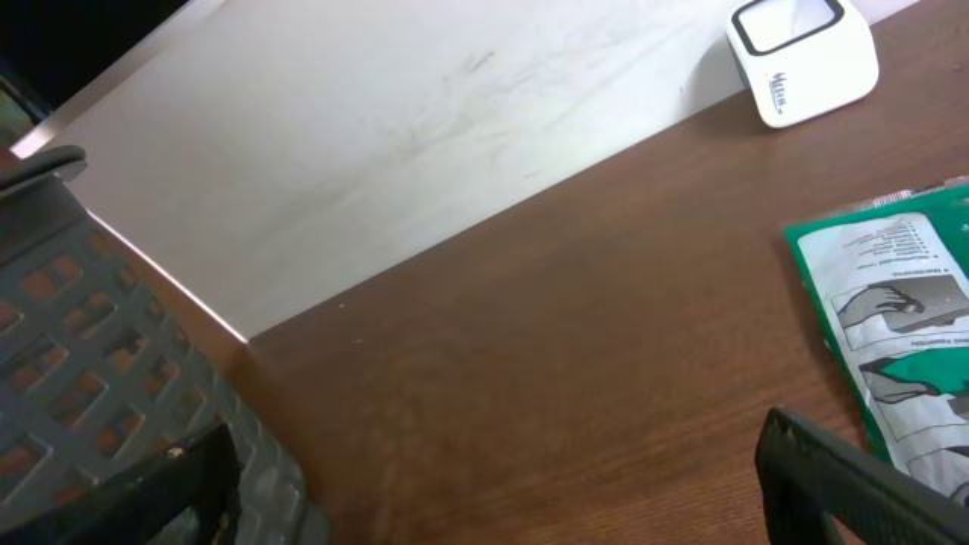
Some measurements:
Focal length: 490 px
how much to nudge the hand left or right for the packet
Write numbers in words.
eight inches to the right

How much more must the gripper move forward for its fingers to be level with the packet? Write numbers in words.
seven inches

